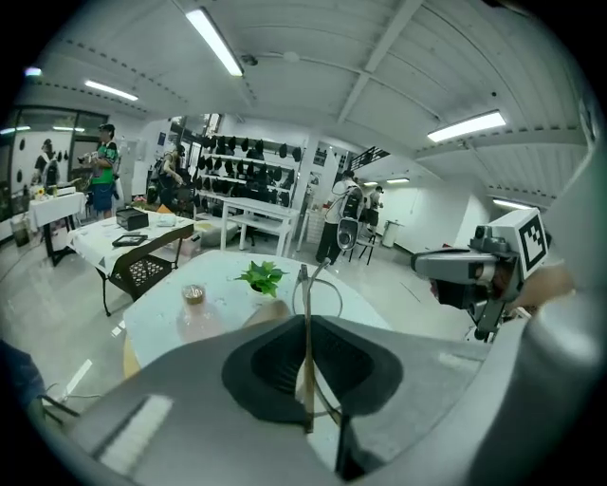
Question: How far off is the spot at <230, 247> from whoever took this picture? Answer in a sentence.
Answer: It's 6.6 ft away.

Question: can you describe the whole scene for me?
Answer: it's a bright indoor workspace with white walls and long lights on the ceiling. several people are standing around among tables, and shelves full of dark items line the back. up close there's a pale table with a leafy plant on it, seen past the gripper.

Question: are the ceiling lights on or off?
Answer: they're switched on

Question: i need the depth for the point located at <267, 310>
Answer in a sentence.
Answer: The point located at <267, 310> sits about 0.8 ft away.

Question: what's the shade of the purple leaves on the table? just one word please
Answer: green

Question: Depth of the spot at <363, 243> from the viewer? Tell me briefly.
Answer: 8.6 ft from the camera.

